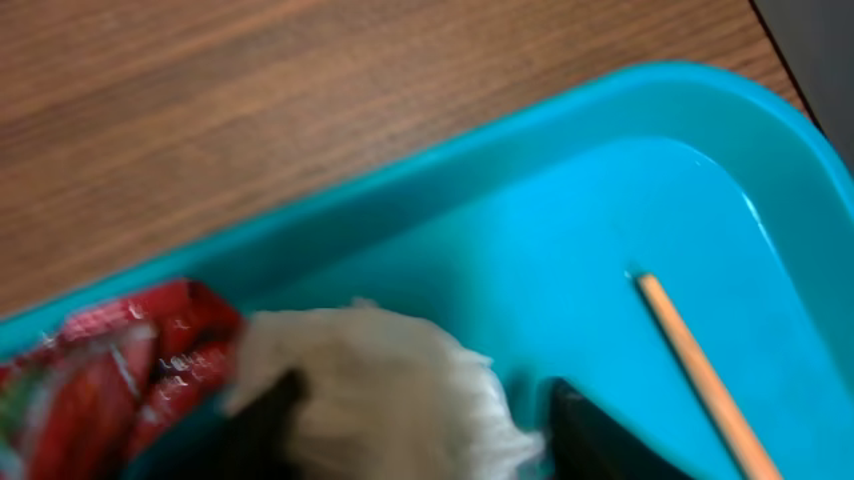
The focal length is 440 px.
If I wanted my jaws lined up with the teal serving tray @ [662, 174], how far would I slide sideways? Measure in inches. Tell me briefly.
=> For the teal serving tray: 2.7 in to the right.
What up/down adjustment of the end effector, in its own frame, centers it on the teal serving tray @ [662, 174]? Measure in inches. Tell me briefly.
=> You'd move 1.4 in up.
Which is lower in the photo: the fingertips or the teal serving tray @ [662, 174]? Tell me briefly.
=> The fingertips are lower in the photo.
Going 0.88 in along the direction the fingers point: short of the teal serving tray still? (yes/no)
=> Yes
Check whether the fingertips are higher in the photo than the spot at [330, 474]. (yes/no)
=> Yes.
